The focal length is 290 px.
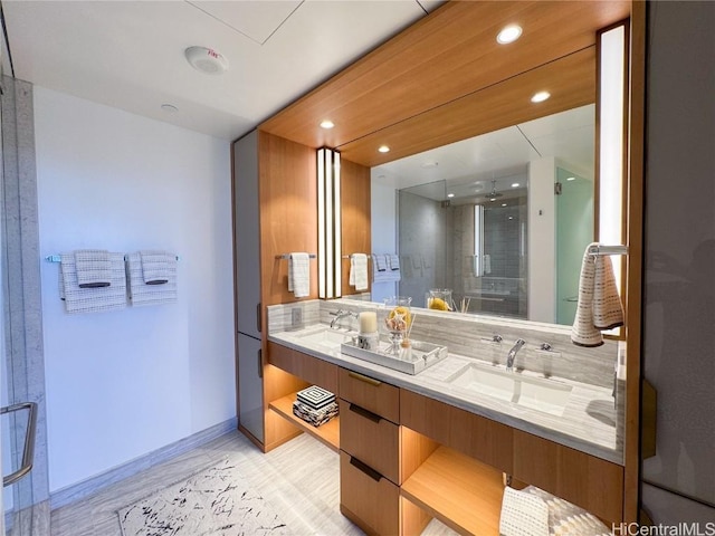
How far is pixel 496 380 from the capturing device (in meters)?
1.41

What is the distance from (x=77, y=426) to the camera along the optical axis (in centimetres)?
171

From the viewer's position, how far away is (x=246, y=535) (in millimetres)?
1490

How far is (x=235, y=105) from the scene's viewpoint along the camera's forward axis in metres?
1.79

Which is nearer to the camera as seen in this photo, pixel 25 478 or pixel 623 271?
pixel 623 271

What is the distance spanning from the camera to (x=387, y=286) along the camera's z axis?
7.26 ft

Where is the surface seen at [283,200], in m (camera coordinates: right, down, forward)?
(-0.57, -0.52, 2.20)

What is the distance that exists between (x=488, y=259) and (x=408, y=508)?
136 centimetres

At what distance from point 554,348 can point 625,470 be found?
2.03 ft

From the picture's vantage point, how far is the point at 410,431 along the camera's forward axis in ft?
4.52

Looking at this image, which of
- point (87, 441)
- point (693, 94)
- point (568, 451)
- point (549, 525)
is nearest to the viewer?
point (693, 94)

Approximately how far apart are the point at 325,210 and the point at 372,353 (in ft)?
4.37

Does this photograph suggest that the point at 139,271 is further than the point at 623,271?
Yes

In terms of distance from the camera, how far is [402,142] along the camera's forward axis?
2.00 m

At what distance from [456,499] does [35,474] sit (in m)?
2.21

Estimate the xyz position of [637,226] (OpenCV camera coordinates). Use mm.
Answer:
(691, -103, 705)

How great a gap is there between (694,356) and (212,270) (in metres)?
2.53

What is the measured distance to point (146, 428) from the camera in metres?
1.98

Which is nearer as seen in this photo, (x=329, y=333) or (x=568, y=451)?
(x=568, y=451)

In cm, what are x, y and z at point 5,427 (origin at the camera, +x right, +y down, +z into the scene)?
(-154, 69, 125)

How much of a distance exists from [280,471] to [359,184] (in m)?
2.19

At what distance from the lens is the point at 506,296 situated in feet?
5.25

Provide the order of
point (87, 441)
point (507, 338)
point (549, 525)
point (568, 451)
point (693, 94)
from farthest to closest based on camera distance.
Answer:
point (87, 441) → point (507, 338) → point (549, 525) → point (568, 451) → point (693, 94)
